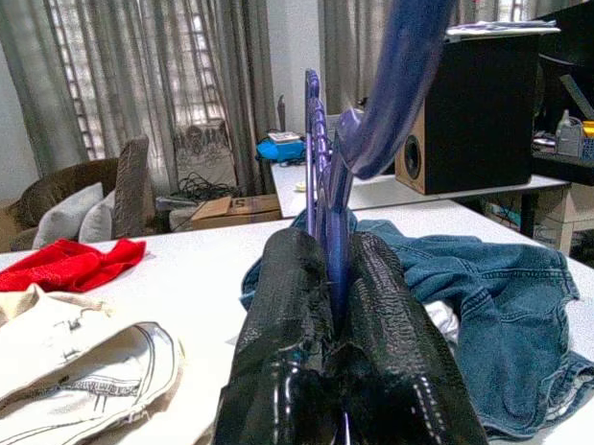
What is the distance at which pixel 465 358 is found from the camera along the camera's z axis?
0.330 metres

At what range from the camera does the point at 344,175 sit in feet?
0.256

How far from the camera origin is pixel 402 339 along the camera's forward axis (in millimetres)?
61

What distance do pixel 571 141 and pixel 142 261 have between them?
1.076 metres

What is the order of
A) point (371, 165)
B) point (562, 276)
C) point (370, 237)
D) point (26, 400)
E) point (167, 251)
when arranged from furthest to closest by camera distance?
point (167, 251) → point (562, 276) → point (26, 400) → point (370, 237) → point (371, 165)

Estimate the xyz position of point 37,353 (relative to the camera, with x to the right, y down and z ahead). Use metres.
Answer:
(-0.235, 0.119, 0.358)

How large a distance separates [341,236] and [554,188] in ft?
3.516

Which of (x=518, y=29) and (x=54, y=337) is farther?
(x=518, y=29)

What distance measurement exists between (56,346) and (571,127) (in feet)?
3.917

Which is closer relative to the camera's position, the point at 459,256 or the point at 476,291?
the point at 476,291

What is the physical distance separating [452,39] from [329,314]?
95.0 cm

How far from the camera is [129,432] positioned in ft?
1.064

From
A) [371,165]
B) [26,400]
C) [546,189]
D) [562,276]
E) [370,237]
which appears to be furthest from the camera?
[546,189]

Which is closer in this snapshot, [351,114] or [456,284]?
[351,114]

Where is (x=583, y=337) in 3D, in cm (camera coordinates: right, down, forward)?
(28.9, 11.5, 39.3)

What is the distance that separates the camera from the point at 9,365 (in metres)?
0.350

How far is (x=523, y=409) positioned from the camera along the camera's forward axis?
0.290 m

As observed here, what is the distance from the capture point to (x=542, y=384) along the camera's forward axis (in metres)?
0.299

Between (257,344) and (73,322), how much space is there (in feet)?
1.353

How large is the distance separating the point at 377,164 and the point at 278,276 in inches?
1.06

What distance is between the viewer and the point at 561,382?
30.7 centimetres

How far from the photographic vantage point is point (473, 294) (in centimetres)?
34.9

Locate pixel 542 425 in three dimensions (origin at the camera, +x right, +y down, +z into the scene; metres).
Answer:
(0.180, 0.149, 0.287)
